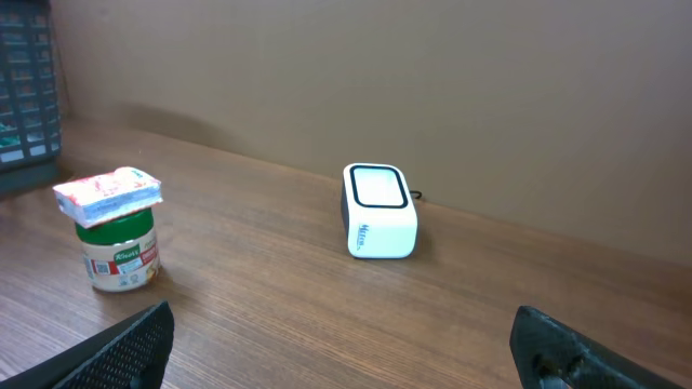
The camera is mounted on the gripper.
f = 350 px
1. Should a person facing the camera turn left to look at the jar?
No.
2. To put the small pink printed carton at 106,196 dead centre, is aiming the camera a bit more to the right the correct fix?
No.
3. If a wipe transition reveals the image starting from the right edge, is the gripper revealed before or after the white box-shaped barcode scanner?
After.
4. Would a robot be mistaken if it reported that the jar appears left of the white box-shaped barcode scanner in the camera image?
No.
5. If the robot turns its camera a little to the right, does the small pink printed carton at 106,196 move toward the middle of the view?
No.
